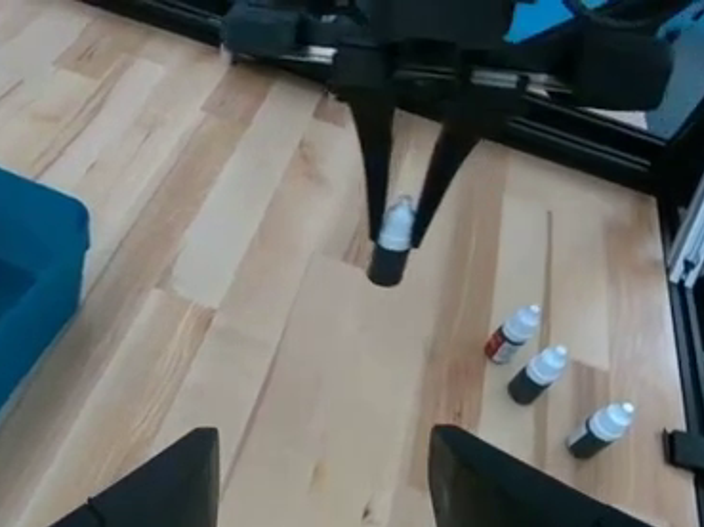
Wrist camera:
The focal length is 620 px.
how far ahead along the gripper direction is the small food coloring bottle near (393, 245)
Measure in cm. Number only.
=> 21.1
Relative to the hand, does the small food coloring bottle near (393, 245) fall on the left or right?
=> right
